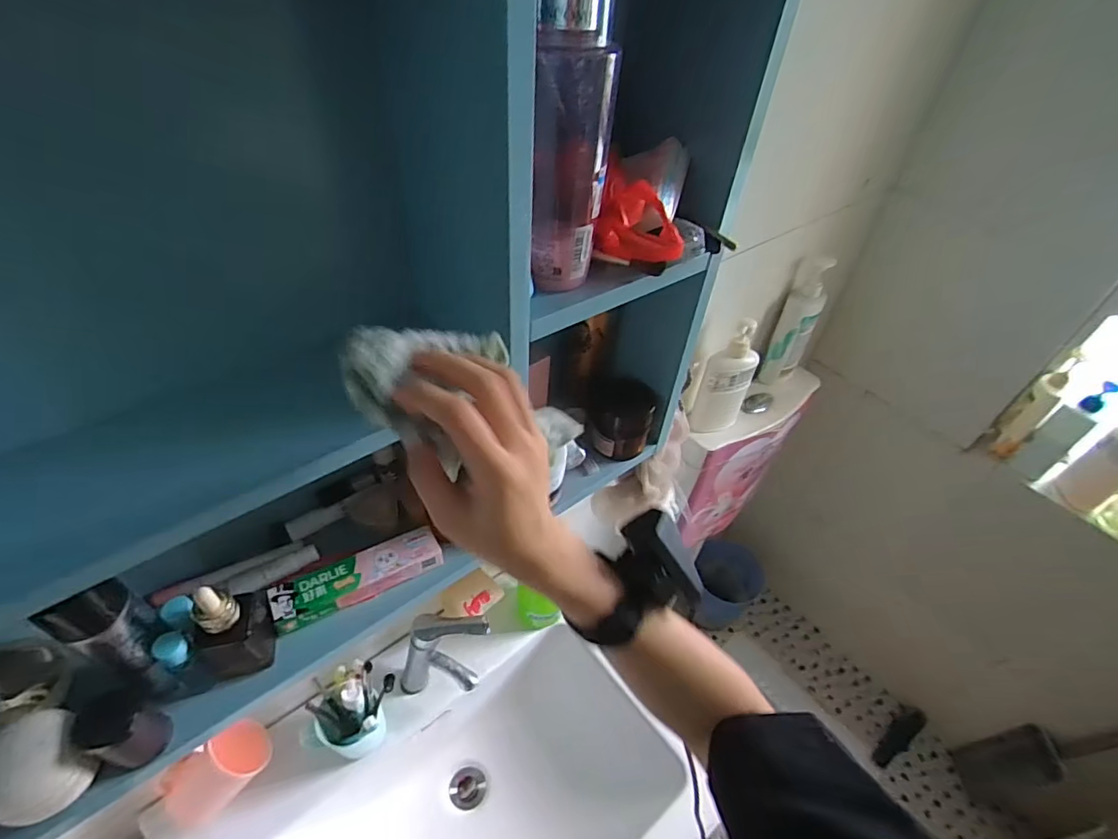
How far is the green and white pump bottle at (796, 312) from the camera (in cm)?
103.1
